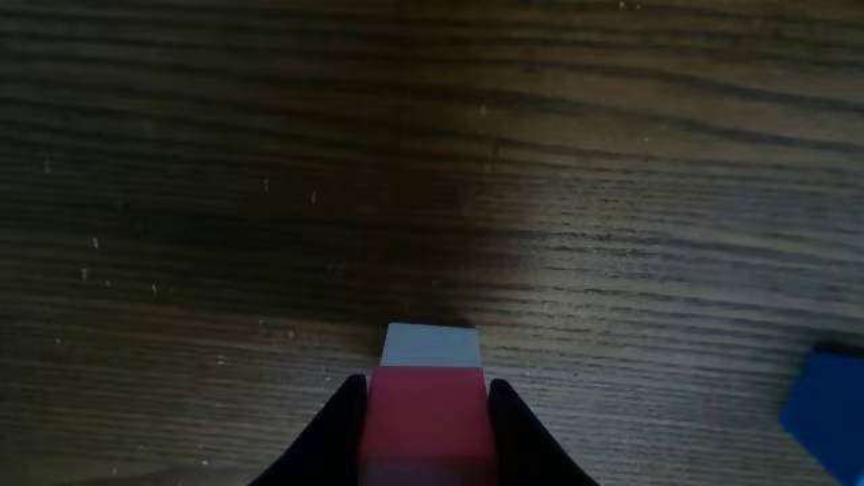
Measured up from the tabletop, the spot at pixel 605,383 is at 0.0 cm.
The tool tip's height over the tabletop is 3.4 cm.
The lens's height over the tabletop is 11.5 cm.
